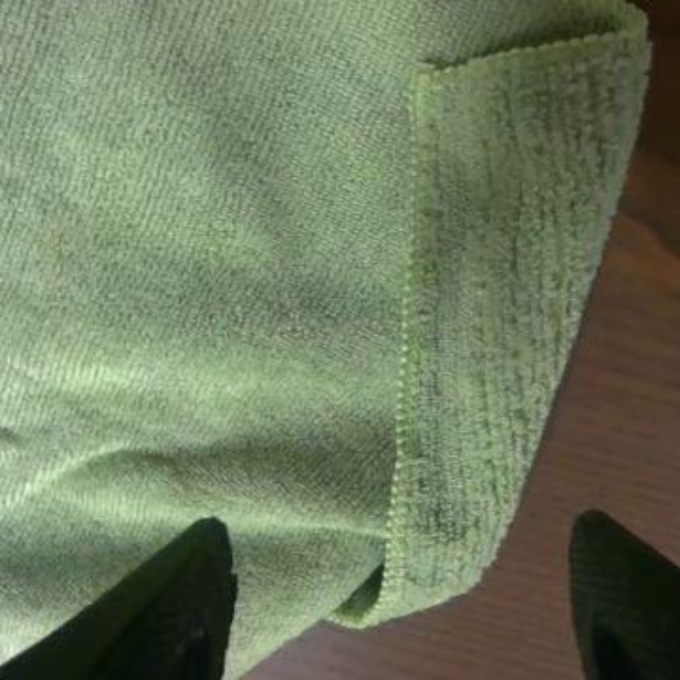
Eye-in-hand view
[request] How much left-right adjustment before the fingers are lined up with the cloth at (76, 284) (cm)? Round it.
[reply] Left by 8cm
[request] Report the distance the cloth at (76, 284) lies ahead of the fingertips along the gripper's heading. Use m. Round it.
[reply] 0.08m
